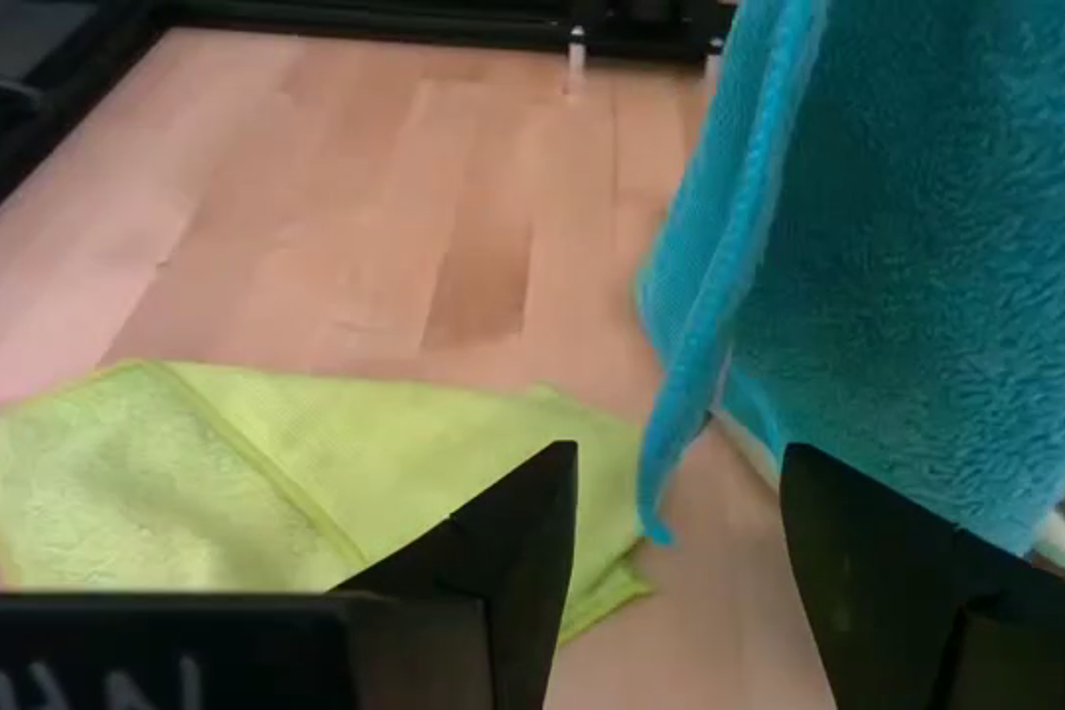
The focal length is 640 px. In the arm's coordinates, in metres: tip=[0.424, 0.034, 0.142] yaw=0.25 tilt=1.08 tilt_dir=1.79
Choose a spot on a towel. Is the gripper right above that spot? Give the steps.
Towel: at (194, 476)
Spot straight below the gripper: (628, 702)
Gap right in the picture ≈ -0.177 m
Gap up in the picture ≈ 0.077 m
Picture right, in the arm's axes = (cos(yaw), sin(yaw)) = (cos(0.25), sin(0.25)) = (0.969, 0.247)
Picture up, in the arm's axes = (-sin(yaw), cos(yaw)) = (-0.247, 0.969)
Move = gap right × picture right + gap up × picture up = -0.177 × (0.969, 0.247) + 0.077 × (-0.247, 0.969) = (-0.191, 0.031) m
Target = tip + move = (0.424, 0.034) + (-0.191, 0.031) = (0.233, 0.065) m
Distance to move = √((-0.191)² + 0.031²) = 0.193 m
Lined up (within 0.02 m)? 0.193 ≥ 0.02, so no
